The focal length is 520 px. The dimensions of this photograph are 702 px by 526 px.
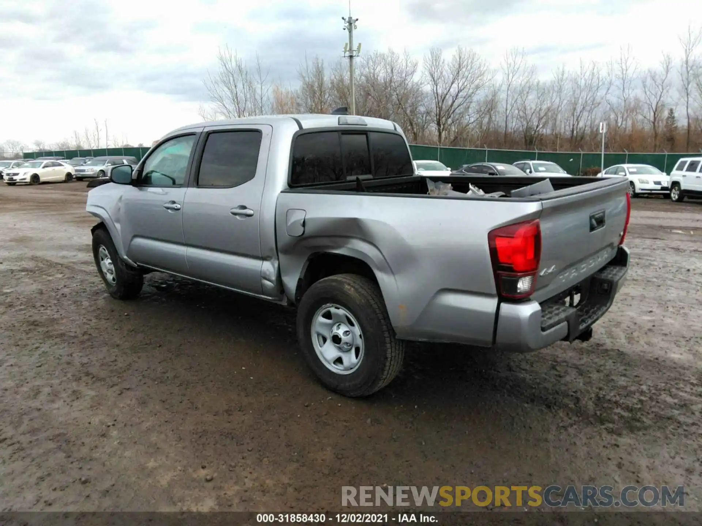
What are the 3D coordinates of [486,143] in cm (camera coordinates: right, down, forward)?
(1249, -1101, 4781)

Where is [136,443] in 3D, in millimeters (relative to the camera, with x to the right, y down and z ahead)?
(-1302, 1098, 3154)

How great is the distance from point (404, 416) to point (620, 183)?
2.36 m

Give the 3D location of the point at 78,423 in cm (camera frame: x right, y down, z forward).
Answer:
(-179, 105, 339)

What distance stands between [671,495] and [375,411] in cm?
172

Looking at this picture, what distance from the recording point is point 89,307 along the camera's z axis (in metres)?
5.88

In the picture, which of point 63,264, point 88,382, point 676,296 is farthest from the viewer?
point 63,264

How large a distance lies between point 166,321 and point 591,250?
4.01m

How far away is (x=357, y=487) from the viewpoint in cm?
276

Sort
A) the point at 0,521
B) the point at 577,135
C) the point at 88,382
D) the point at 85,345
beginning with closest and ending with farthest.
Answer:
the point at 0,521 < the point at 88,382 < the point at 85,345 < the point at 577,135

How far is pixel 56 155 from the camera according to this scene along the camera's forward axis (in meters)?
60.7

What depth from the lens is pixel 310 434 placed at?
3.24m

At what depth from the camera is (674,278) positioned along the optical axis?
6953 millimetres

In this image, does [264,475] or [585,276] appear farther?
[585,276]

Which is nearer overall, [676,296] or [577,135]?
[676,296]

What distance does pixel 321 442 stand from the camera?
10.3ft

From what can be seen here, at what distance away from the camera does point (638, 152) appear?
4219 centimetres

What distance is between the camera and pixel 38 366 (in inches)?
168

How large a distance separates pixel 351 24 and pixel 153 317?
90.3 ft

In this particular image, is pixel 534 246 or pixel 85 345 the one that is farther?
pixel 85 345

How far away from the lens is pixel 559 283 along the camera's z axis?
10.4ft

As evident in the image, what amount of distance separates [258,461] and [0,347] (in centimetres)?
317

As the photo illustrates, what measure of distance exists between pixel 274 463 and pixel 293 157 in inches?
87.7
